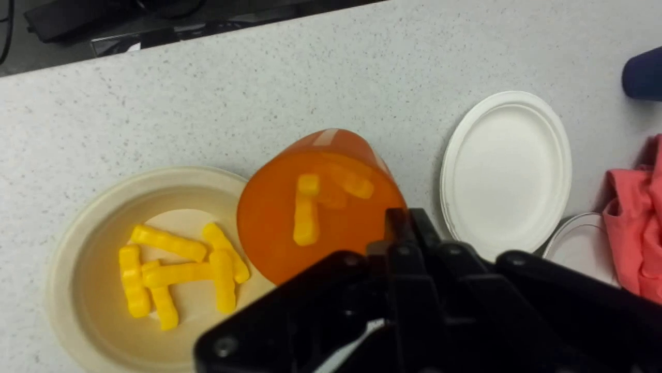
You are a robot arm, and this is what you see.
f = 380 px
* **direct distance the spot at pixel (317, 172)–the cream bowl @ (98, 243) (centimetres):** 16.7
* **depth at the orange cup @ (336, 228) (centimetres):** 18.4
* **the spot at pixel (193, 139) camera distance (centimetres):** 28.6
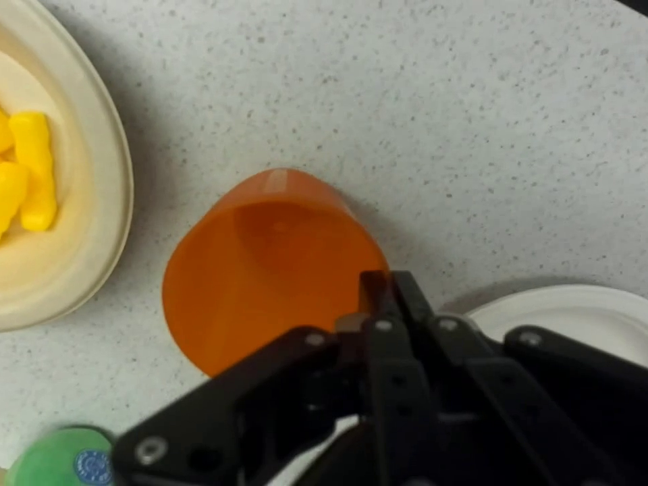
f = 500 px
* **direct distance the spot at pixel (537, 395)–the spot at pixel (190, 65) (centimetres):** 18.2
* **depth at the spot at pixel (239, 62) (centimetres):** 21.0
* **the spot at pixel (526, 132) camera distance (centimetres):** 23.8
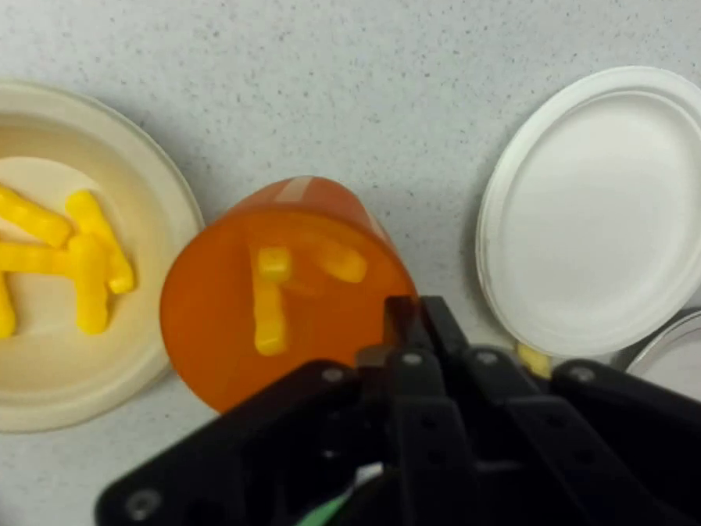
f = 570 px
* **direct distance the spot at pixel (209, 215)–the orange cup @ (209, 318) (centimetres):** 13.0
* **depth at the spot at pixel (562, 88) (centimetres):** 34.5
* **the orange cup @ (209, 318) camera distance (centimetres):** 17.5
